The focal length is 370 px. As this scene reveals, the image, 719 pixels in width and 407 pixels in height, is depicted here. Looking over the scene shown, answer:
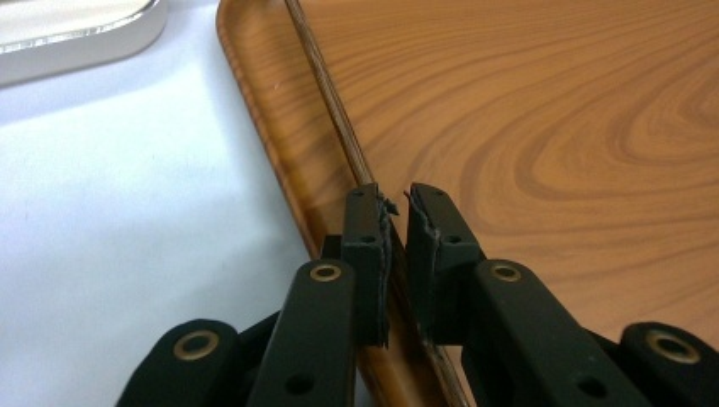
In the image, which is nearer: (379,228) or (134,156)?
(379,228)

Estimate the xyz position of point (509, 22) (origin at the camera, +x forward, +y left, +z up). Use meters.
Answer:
(0.167, -0.069, 0.083)

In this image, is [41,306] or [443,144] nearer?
[41,306]

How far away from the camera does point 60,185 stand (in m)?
0.114

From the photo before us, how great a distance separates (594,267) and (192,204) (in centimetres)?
13.4

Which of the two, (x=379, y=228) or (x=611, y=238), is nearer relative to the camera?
(x=379, y=228)

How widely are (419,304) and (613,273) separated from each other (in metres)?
0.081

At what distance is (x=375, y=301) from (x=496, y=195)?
0.235 ft

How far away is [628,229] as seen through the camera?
13.1 centimetres

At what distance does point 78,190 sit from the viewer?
0.374ft

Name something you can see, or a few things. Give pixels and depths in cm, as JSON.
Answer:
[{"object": "tray", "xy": [541, 128], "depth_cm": 14.4}, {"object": "chopstick", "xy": [334, 109], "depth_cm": 13.3}]

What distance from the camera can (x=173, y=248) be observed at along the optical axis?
0.364ft

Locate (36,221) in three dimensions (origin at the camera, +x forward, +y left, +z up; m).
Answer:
(0.108, 0.096, -0.005)

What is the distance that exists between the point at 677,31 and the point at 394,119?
163 millimetres

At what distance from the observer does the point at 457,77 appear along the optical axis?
0.489ft

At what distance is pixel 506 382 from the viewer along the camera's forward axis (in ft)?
0.198

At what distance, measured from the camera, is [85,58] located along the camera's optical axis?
126 millimetres

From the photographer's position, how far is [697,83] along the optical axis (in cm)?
16.8
